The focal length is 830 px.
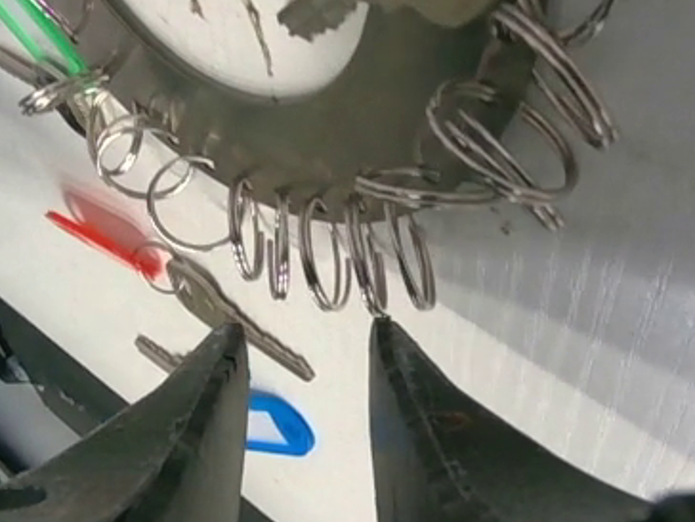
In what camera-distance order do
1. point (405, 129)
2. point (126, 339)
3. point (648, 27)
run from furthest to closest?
point (126, 339)
point (405, 129)
point (648, 27)

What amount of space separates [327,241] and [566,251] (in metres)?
0.06

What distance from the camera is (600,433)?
0.16 meters

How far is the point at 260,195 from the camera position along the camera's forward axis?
18.2 centimetres

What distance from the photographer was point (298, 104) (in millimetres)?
153

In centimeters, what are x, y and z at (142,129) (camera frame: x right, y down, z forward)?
(-5.1, -3.3, 20.3)

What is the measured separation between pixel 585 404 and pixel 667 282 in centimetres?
4.0

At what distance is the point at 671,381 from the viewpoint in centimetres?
13.7

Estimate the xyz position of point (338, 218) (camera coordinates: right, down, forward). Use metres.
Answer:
(-0.002, -0.009, 0.167)

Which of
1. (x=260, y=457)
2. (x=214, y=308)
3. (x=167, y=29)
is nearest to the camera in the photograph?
(x=167, y=29)

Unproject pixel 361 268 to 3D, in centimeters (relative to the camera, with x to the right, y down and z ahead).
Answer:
(0.3, 0.2, 17.3)

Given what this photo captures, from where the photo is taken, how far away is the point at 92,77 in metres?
0.20

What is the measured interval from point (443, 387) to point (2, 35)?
7.07 inches

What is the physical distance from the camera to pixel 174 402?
0.10m

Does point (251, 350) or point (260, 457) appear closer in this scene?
point (251, 350)

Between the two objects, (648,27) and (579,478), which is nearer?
(579,478)

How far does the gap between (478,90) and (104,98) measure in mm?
119

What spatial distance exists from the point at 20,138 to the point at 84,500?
0.22 metres

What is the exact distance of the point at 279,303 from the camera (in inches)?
8.42

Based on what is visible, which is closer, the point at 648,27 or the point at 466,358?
the point at 648,27

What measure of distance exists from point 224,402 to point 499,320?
2.59 inches

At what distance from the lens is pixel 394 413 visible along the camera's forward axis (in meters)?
0.10

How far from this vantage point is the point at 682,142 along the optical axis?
0.353ft
